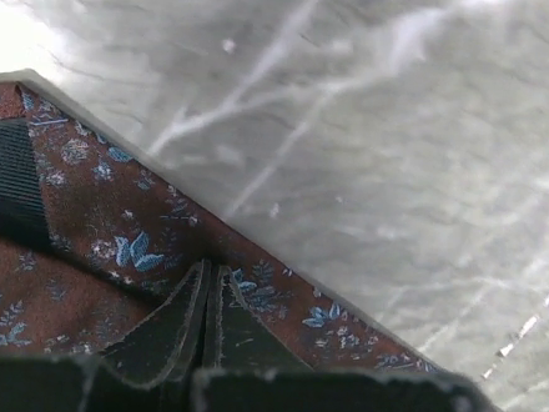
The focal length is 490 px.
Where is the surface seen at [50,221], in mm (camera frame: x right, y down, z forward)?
(-63, 4, 132)

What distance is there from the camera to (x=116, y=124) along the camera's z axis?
4.79 inches

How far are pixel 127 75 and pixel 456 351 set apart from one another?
0.165 metres

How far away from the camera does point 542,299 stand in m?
0.198

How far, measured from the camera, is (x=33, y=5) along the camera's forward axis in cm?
10.4

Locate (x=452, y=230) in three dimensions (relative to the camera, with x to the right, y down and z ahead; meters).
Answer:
(0.059, 0.008, 0.168)

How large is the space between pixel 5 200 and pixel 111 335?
56mm

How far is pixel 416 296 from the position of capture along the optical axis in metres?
0.180

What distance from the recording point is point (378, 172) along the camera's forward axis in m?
0.149

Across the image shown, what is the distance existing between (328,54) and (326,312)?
0.088m

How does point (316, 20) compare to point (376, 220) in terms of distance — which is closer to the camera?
point (316, 20)

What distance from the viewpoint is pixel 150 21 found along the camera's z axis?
0.367 ft

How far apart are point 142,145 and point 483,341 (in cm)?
15.8

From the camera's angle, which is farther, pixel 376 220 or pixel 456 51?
pixel 376 220

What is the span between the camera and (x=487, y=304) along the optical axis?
19.2 cm

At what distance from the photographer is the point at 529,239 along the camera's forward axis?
17.9 centimetres

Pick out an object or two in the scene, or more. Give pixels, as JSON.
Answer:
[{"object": "tie", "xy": [96, 225]}]

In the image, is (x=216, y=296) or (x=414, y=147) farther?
(x=414, y=147)
